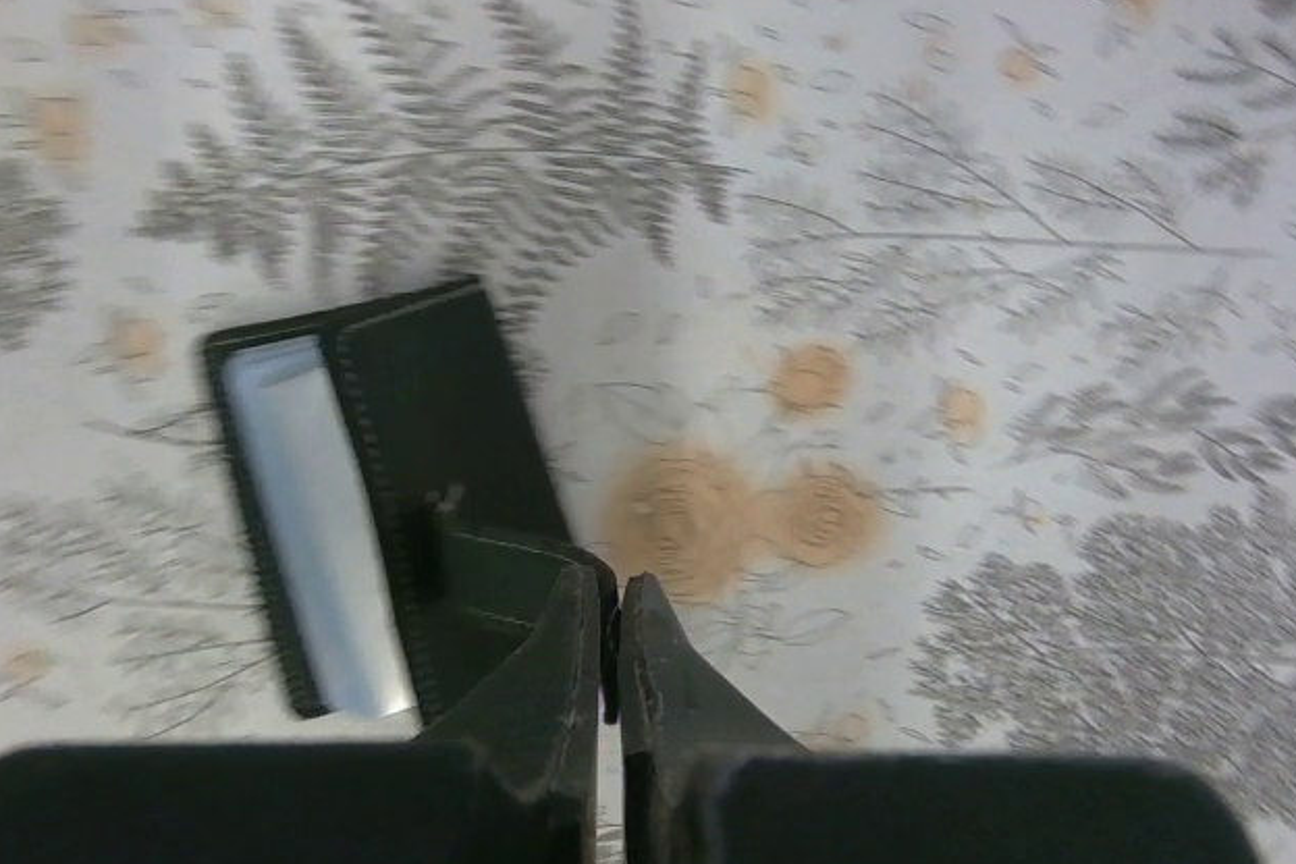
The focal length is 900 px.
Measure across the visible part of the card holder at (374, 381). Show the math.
Real span ≈ 8.0 cm
Edge pixels: (251, 544), (547, 472)
Span in the image = √((547 − 251)² + (544 − 472)²) = 305 px
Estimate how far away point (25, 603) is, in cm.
23.7
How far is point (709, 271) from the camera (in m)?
0.246
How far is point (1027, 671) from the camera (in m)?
0.262
